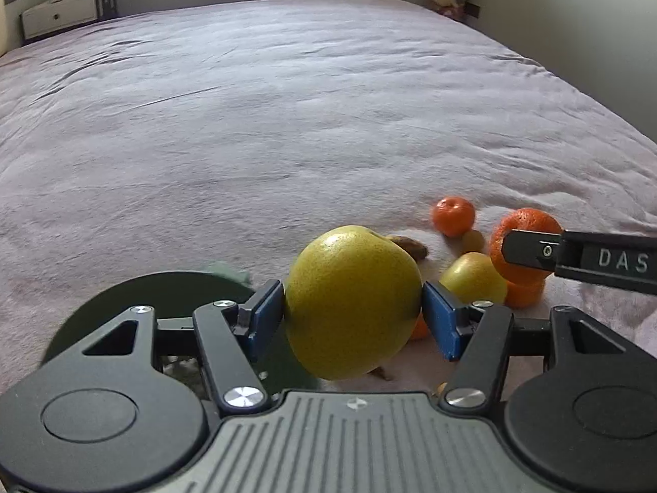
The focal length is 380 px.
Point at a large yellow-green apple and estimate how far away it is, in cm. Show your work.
Pixel: (352, 285)
Endpoints: (286, 301), (420, 303)
Size in pixels = √((420 − 286)² + (303 − 301)²) = 134 px
Real size ≈ 5.0 cm
Depth = focal length × real size / size in pixels = 380 × 5.0 / 134 = 14.2 cm
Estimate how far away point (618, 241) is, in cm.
10.6
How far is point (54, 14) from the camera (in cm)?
126.7
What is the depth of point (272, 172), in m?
0.475
